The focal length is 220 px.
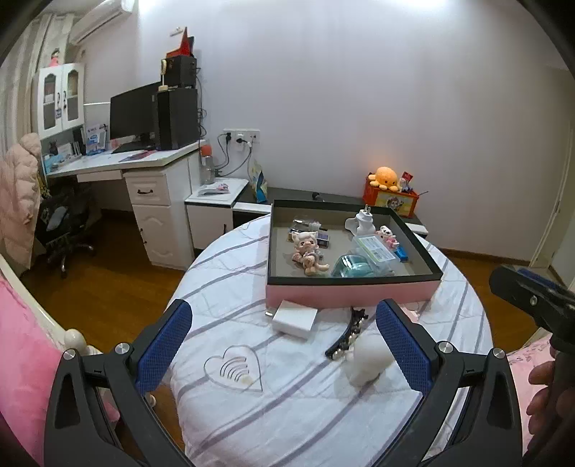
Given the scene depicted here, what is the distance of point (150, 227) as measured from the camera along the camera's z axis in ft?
3.76

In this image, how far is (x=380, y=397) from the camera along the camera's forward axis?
183 millimetres

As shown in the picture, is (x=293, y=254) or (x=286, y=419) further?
(x=293, y=254)

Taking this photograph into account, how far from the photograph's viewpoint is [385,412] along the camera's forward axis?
0.17m

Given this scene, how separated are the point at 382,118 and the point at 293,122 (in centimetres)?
57.1

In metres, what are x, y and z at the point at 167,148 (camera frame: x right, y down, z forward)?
(-0.656, -0.507, 1.078)

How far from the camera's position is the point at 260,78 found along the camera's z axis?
110.7 cm

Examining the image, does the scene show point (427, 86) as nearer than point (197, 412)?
No

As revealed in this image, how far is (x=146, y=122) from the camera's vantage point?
114.5cm

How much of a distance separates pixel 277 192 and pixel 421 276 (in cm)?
121.5

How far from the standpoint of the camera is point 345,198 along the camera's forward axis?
4.623ft

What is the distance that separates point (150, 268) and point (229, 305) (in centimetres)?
131.0

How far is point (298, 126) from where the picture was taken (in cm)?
126.0

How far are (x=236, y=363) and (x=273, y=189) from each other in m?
1.31

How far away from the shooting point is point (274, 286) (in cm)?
27.7

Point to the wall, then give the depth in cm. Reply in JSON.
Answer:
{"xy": [359, 90], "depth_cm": 108.0}

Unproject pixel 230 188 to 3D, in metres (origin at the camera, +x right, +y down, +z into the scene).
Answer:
(-0.322, -0.297, 1.330)

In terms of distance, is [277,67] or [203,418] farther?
[277,67]
